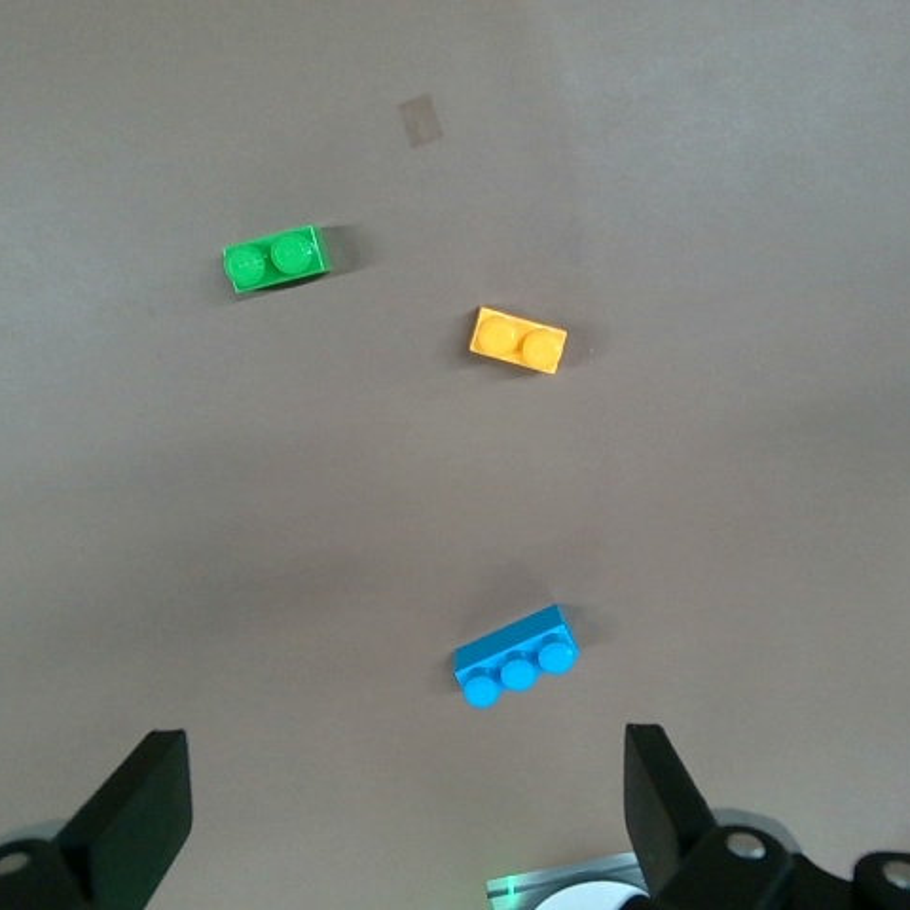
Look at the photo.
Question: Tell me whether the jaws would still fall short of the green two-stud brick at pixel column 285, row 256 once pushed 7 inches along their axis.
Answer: yes

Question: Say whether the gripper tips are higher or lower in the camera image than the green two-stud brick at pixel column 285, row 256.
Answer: lower

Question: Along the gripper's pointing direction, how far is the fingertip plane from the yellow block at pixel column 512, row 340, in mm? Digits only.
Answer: 348

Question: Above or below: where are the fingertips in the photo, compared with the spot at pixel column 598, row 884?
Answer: above

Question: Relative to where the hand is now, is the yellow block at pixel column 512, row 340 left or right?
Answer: right

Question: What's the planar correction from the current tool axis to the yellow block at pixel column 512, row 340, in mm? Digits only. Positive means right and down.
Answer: [48, -116]

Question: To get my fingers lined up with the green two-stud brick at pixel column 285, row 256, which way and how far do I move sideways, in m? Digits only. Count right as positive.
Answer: -0.101

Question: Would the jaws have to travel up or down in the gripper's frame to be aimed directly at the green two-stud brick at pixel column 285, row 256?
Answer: up

